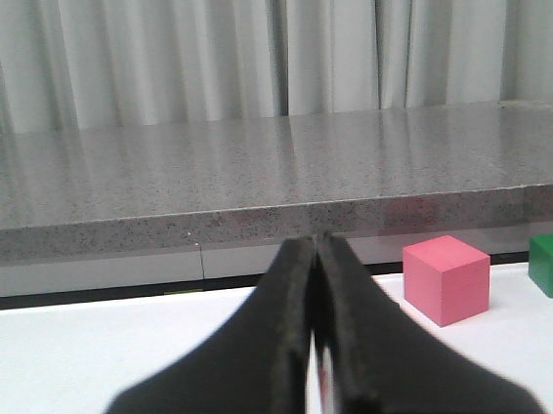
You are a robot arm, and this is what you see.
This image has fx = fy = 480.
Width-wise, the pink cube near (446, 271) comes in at 8.3 centimetres.
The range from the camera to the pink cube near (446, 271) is 44.5 centimetres.
